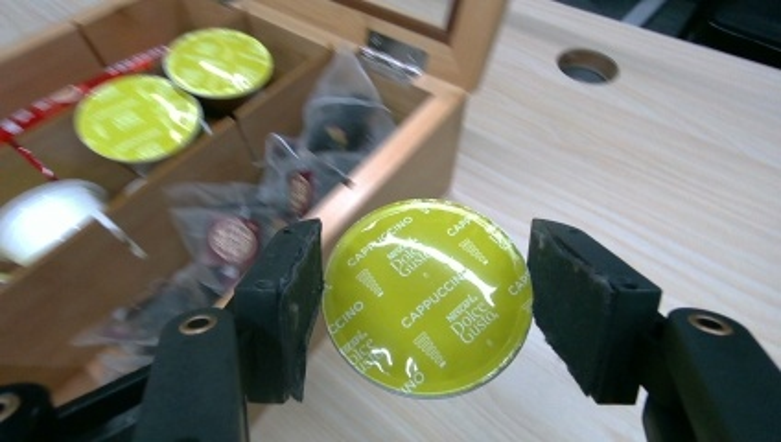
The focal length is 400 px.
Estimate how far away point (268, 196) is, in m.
0.18
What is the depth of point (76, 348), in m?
0.17
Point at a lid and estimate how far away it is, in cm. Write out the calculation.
Location: (426, 297)
Opposite edges: (325, 298), (531, 298)
Apparent size = 531 - 325 = 206 px
Real size ≈ 4.9 cm
Depth = focal length * real size / apparent size = 400 * 4.9 / 206 = 9.5 cm
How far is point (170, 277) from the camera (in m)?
0.20
